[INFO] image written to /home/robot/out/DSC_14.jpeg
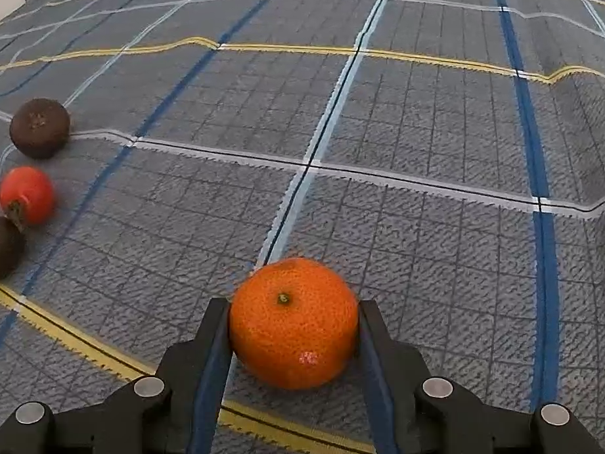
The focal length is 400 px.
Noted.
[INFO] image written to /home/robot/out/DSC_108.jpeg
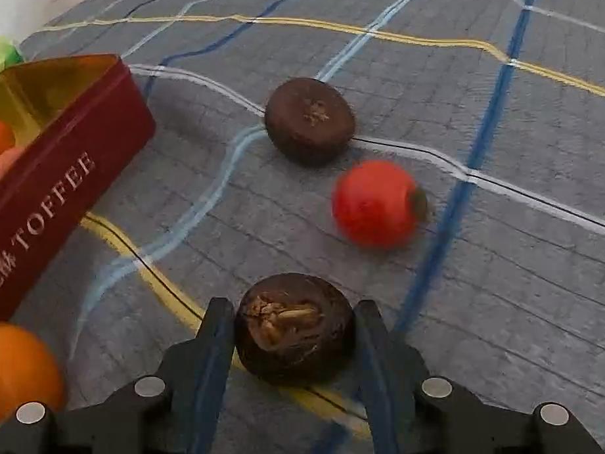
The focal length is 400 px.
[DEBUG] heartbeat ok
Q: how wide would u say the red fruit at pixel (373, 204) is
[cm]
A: 3.3
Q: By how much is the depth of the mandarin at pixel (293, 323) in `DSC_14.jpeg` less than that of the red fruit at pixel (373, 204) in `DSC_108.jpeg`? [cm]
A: 3.1
